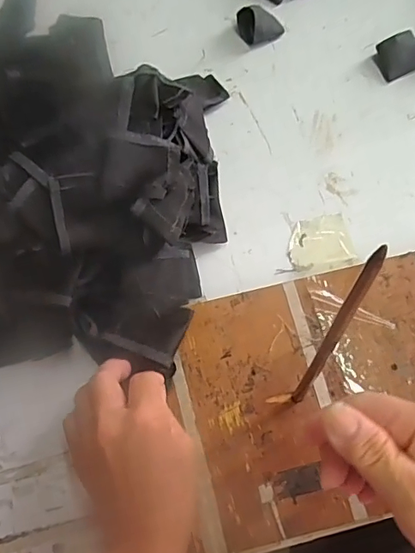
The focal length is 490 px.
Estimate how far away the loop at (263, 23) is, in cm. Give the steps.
Opposite edges: (236, 27), (283, 27)
True span ≈ 4.5 cm
Span in the image = 283 − 236 = 47 px
Distance = focal length × true span ÷ span in the image = 490 × 4.5 ÷ 47 = 46.9 cm
